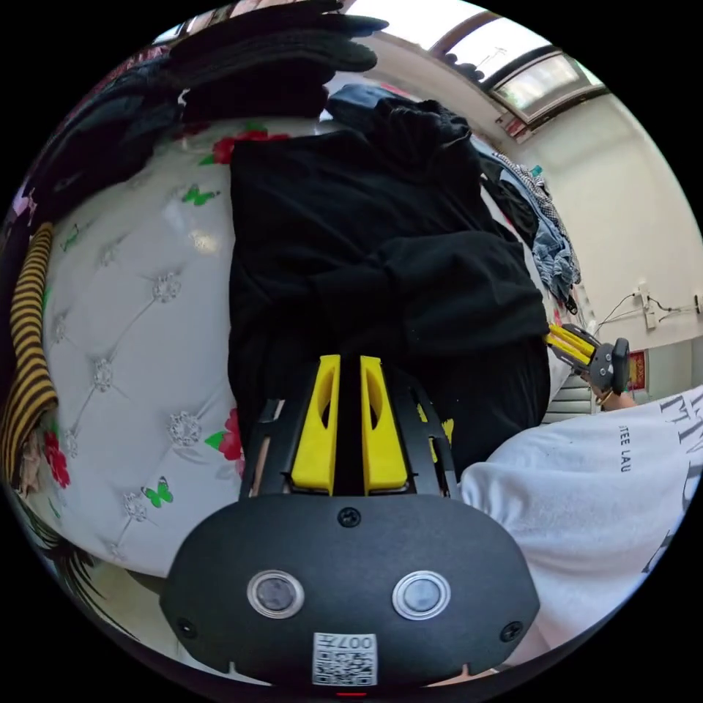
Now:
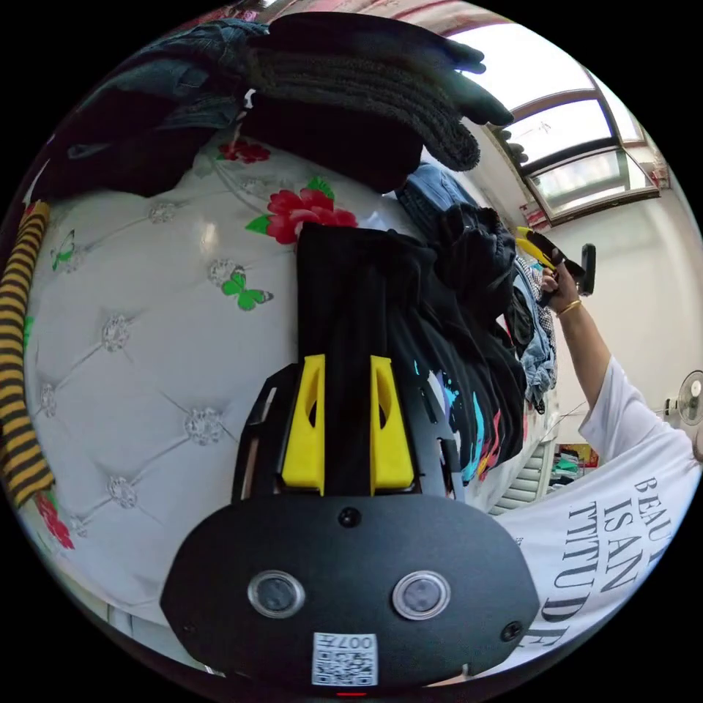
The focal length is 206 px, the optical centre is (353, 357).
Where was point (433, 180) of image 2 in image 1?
[359, 92]
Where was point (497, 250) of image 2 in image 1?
[442, 123]
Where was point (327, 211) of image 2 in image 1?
[261, 138]
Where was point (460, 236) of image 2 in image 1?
[390, 115]
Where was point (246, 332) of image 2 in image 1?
[201, 216]
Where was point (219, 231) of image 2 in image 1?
[178, 174]
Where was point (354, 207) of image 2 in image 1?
[288, 130]
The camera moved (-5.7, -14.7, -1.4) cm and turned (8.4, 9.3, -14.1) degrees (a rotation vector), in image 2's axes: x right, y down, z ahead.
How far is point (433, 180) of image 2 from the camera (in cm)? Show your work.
Same point in image 1: (359, 92)
Lens distortion: too large to triangulate
Depth ≈ 29.5 cm
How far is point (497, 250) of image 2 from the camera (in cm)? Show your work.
Same point in image 1: (442, 123)
Lens distortion: too large to triangulate
Depth ≈ 31.3 cm
